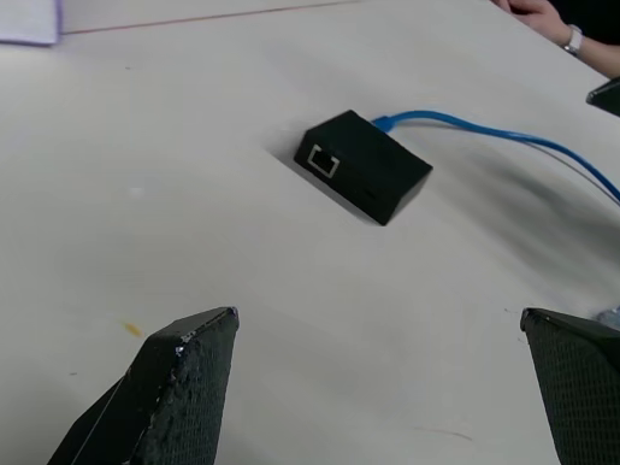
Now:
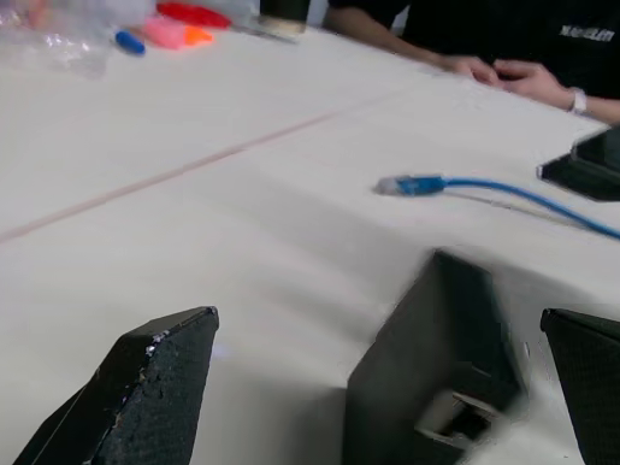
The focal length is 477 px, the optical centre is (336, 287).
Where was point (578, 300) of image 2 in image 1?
[511, 167]
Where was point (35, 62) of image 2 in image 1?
out of view
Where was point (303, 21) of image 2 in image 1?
out of view
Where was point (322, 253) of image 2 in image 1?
[342, 95]
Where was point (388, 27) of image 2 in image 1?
out of view
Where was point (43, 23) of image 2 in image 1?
out of view
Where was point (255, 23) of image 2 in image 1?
out of view
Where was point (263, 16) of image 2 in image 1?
out of view
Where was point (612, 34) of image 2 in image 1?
out of view
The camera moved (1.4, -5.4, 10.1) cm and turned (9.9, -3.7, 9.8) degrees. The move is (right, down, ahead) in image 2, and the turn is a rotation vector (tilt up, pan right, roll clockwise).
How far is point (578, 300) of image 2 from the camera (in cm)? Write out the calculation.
Same point in image 1: (511, 167)
Lens distortion: small
With the camera's turn undone = (511, 167) rotated by (-9.9, 3.7, -9.8) degrees = (524, 220)
Parallax in y = 220 − 300 = -80 px
Pixels from centre = 220 − 287 = -67 px
Depth = (focal length × move down − pixels from centre × move ahead) / parallax = (477 × (-5.4) − (-67) × 10.1) / (-80) = (-2575.8 − (-676.7)) / (-80) = -1899.1 / (-80) = 23.7 cm
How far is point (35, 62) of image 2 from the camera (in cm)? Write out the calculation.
Same point in image 1: out of view, so can't triangulate
Depth ≈ 34.3 cm
